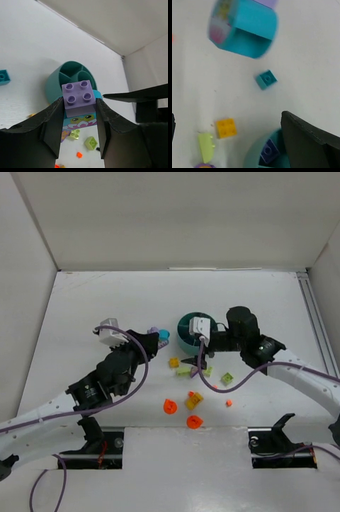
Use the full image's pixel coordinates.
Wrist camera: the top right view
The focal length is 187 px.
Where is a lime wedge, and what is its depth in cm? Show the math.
Location: (206, 147)
Endpoints: (204, 132), (209, 161)
Span in the image = √((209 - 204)² + (161 - 132)²) = 29 px
True span ≈ 4.7 cm
Depth = focal length × true span / span in the image = 187 × 4.7 / 29 = 30.3 cm
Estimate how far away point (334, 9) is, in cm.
57.3
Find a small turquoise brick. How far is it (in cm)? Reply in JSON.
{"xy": [266, 79], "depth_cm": 40.5}
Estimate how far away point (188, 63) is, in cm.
38.6
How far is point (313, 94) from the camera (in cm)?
43.6
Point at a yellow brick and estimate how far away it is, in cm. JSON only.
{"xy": [226, 128], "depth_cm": 33.8}
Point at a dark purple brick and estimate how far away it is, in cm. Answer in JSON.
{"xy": [269, 150], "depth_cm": 31.4}
